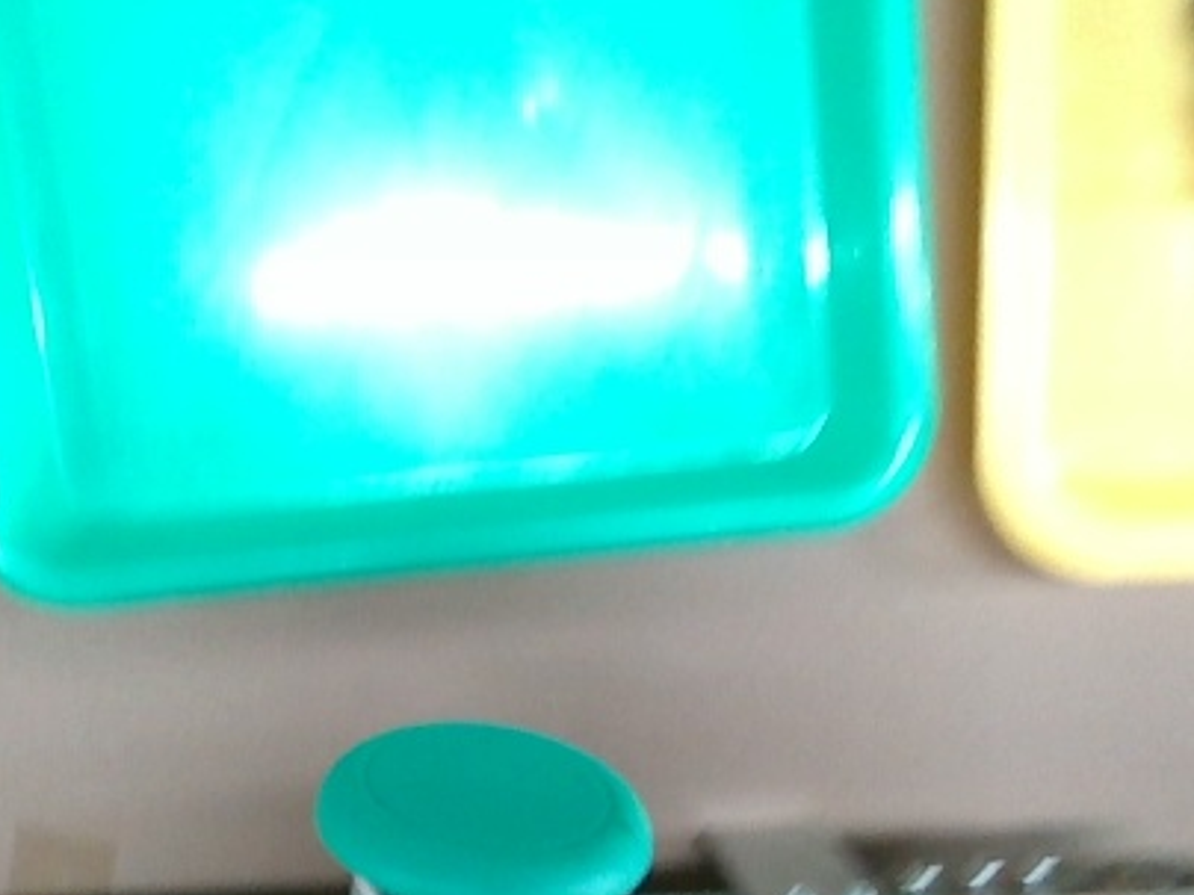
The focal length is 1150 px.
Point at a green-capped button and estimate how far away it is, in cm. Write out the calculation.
Pixel: (474, 822)
Edges: (320, 825), (648, 825)
Size in pixels = 648 - 320 = 328 px
Real size ≈ 3.8 cm
Distance = focal length * real size / size in pixels = 1150 * 3.8 / 328 = 13.3 cm
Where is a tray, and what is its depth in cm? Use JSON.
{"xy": [409, 231], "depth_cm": 30.5}
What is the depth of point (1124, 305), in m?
0.312
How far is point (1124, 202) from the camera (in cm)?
30.8
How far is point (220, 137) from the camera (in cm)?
30.0
